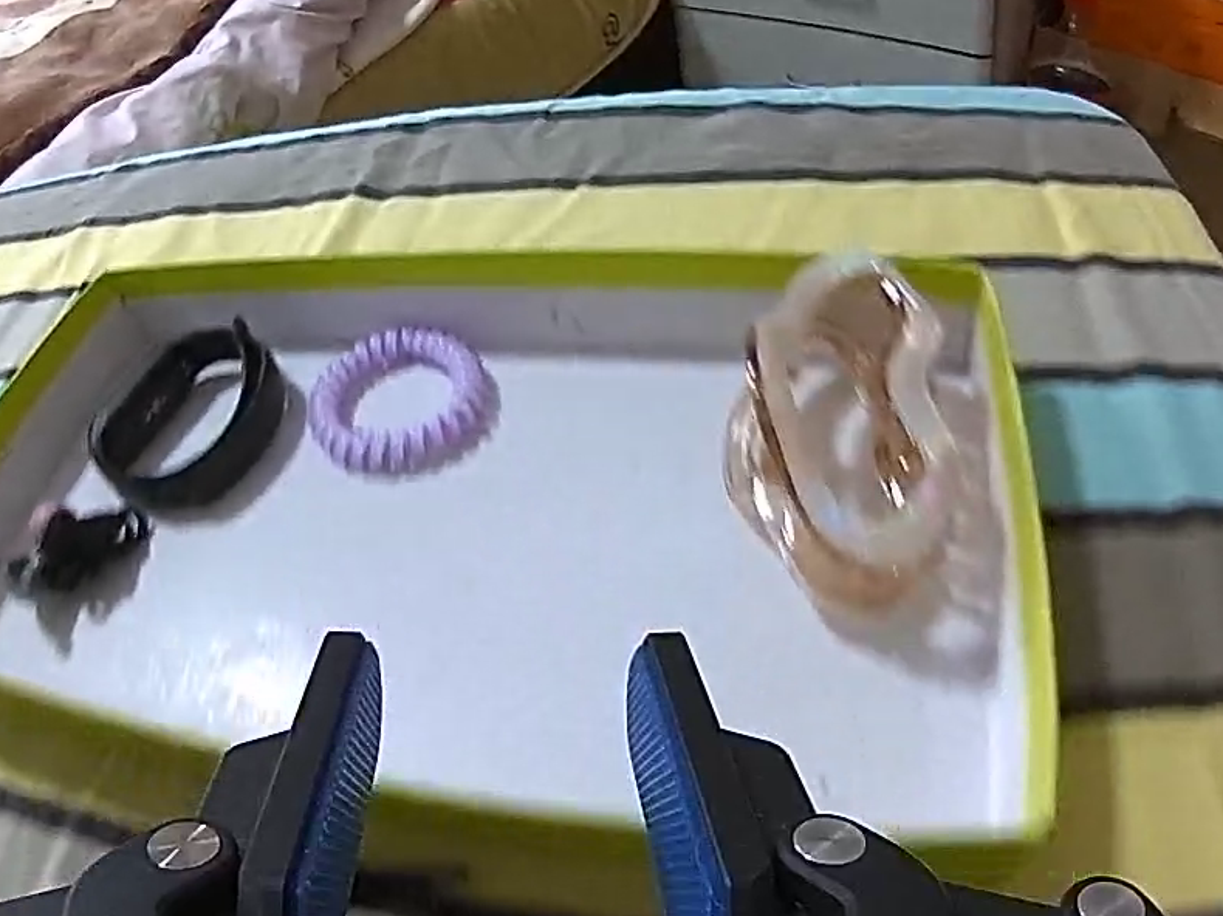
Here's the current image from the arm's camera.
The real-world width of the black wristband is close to 6.0 cm.
